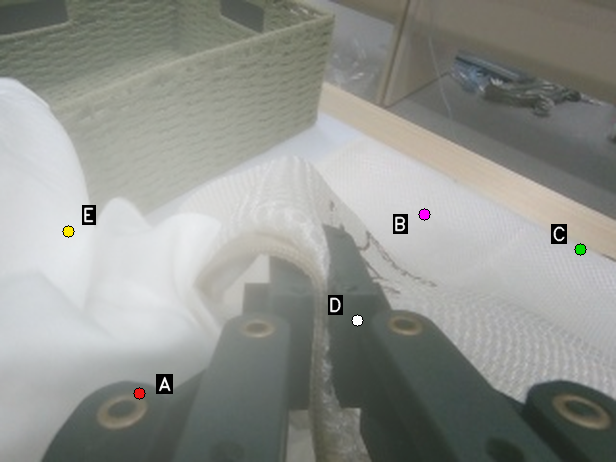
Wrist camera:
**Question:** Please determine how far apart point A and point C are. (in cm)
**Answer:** 41.1 cm.

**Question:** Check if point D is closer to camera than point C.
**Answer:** Yes.

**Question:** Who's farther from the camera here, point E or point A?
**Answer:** Point E.

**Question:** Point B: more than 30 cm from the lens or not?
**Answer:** Yes.

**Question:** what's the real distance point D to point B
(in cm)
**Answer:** 32.3 cm.

